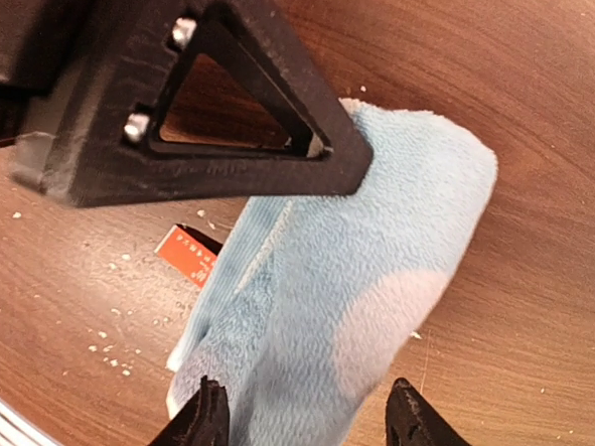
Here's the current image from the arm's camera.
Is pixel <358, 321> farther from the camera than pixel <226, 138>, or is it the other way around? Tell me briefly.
Pixel <226, 138> is farther.
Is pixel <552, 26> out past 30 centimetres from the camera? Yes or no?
no
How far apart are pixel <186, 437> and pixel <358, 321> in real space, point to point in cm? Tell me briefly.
About 6 centimetres, straight-line.
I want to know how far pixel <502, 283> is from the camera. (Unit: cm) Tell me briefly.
It's roughly 14 centimetres from the lens.
